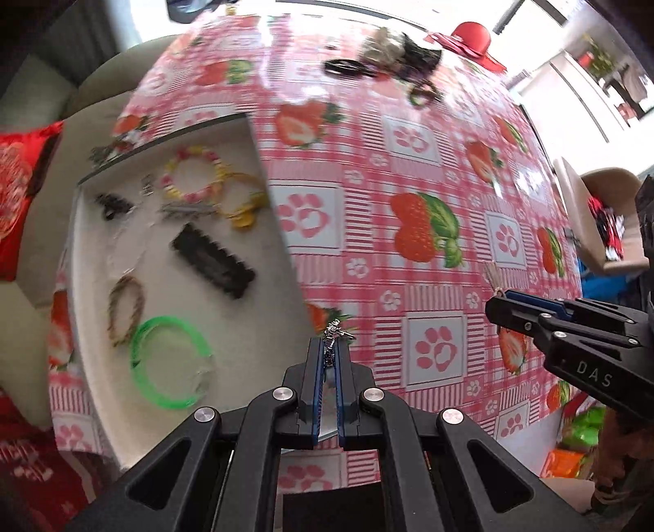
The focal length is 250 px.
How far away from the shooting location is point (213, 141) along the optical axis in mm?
209

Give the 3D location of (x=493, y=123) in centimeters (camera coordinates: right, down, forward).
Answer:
(30.3, -28.8, 32.7)

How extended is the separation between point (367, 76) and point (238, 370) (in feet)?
1.367

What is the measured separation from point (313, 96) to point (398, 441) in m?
0.344

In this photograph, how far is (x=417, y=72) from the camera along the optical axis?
31.9cm

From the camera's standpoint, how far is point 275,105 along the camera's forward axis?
0.810 feet

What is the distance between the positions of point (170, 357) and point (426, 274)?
0.244m

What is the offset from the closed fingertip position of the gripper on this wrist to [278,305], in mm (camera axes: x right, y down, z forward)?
(-41, -14, 69)

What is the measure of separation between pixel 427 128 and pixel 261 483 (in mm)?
379

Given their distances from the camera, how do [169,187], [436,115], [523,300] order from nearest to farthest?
[523,300], [169,187], [436,115]

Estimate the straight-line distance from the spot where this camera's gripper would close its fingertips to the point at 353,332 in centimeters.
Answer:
8.2

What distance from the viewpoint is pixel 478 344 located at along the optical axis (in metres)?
0.229

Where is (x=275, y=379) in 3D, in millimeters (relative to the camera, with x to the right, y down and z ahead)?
(-43, 79, 187)

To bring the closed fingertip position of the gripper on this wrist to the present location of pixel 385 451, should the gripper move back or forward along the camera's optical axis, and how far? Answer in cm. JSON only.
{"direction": "back", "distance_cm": 7.3}

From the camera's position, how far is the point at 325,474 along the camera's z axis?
0.176 metres

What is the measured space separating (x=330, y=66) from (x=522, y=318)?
384 millimetres

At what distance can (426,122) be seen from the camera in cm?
28.5

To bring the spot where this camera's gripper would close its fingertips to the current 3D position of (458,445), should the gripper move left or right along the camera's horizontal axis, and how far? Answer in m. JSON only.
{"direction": "right", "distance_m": 0.037}

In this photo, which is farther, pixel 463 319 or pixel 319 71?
pixel 319 71

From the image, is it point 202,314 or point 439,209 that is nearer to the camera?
point 202,314

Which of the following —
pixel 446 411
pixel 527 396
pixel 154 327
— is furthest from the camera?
pixel 527 396

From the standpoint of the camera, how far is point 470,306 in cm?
23.5

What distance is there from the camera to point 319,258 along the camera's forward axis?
217 mm

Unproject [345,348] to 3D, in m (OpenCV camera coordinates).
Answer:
(0.007, 0.031, 0.112)

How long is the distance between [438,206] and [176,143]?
0.286 m

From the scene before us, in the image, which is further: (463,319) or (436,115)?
(436,115)

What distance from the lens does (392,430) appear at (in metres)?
0.063
